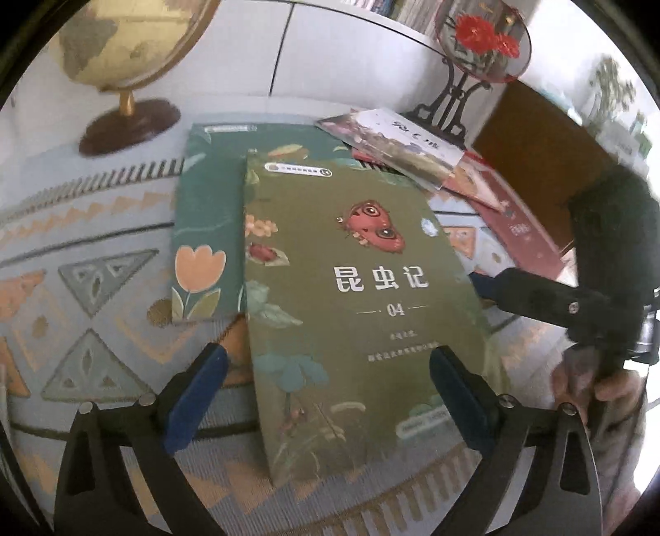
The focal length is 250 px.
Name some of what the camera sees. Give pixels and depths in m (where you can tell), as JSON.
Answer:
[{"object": "round red-flower fan ornament", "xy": [482, 37]}, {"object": "patterned tablecloth", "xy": [83, 288]}, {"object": "globe", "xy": [123, 45]}, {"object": "olive book", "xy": [351, 297], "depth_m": 0.144}]

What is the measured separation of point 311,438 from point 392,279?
0.107 metres

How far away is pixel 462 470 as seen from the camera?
0.106m

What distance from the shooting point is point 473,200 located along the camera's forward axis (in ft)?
0.944

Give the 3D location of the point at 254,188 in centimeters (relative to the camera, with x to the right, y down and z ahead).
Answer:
(-5.3, -6.3, 17.1)

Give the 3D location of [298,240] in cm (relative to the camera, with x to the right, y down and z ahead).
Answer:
(-1.8, -2.1, 15.7)

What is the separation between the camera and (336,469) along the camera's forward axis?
0.093 meters

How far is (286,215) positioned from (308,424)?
0.127 m

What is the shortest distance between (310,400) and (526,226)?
0.407 m

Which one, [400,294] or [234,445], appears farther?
[400,294]

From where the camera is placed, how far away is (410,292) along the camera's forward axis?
159mm

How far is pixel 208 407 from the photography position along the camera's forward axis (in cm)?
9.9

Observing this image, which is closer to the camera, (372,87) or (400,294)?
(400,294)

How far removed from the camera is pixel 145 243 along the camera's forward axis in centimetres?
13.4

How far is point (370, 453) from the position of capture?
3.93 inches

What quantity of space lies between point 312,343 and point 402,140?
30.7 centimetres

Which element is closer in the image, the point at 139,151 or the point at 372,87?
the point at 139,151

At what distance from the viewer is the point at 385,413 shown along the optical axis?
4.41 inches
